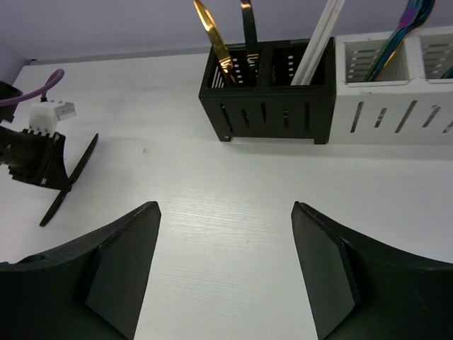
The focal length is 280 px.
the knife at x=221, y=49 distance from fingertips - 13.6 in
